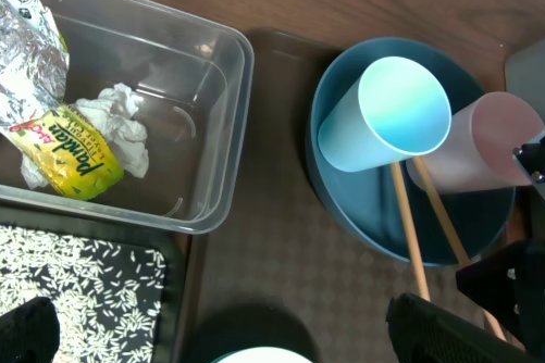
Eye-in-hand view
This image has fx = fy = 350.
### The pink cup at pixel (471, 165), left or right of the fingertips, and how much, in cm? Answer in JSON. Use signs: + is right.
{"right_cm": 18.9}

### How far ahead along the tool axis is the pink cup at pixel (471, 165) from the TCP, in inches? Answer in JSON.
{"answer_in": 6.9}

